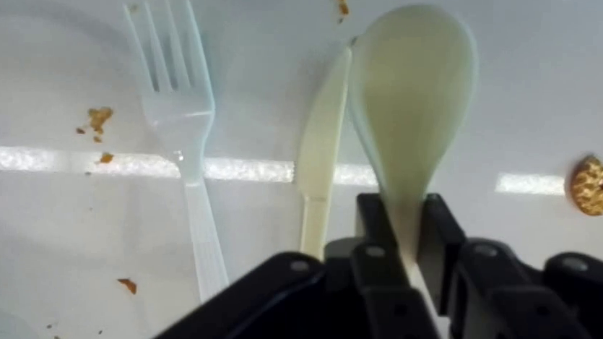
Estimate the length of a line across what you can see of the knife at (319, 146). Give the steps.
True size ≈ 1.7 cm
Edge pixels: (299, 144), (338, 149)
Size in the image = √((338 − 299)² + (149 − 144)²) = 39 px
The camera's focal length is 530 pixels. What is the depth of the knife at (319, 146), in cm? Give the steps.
Distance = focal length × true size ÷ size in the image = 530 × 1.7 ÷ 39 = 23.1 cm
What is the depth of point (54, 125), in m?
0.200
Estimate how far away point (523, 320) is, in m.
0.095
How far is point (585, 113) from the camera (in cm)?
24.6
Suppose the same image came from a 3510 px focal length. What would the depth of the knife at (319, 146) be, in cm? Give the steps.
Distance = focal length × true size ÷ size in the image = 3510 × 1.7 ÷ 39 = 153.0 cm
